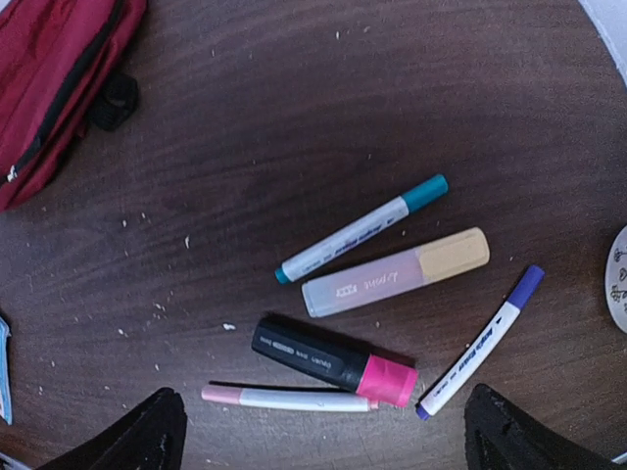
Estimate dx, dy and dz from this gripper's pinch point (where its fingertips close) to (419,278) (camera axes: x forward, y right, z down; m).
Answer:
(0.097, 0.058, -0.028)

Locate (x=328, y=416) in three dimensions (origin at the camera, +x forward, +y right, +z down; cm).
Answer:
(20.1, 0.7, 12.4)

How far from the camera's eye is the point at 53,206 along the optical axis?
264mm

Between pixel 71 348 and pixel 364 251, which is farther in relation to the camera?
pixel 71 348

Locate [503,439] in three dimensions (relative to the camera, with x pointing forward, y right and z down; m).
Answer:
(0.066, 0.048, 0.054)

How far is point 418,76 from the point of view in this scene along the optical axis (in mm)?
215

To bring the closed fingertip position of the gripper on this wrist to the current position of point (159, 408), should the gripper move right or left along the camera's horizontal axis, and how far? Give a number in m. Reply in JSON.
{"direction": "left", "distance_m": 0.047}

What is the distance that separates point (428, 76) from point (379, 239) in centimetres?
12.4

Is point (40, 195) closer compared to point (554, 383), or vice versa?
point (554, 383)

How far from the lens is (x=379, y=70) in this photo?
0.723ft

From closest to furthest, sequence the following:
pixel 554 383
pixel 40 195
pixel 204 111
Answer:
pixel 554 383 → pixel 204 111 → pixel 40 195

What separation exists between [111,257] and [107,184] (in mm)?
65

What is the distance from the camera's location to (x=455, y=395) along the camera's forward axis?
0.620ft

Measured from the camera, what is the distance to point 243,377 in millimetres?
214

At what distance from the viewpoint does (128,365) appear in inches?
9.09

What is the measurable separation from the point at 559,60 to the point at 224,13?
0.30m

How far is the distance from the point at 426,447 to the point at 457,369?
6.4 centimetres

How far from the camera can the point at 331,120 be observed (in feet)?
0.73

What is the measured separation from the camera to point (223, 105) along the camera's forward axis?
23.9 centimetres

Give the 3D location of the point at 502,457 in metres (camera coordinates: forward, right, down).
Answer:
(0.070, 0.053, 0.065)

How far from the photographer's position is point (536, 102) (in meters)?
0.20

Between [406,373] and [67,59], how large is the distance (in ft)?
1.23

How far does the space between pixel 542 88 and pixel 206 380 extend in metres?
0.34

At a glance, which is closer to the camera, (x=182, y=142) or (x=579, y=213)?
(x=579, y=213)

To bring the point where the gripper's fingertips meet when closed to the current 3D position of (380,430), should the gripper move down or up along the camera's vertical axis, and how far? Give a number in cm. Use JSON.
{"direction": "down", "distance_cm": 7.9}

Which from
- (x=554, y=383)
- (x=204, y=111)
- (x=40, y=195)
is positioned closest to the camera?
(x=554, y=383)

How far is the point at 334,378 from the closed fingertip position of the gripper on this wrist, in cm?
10.3
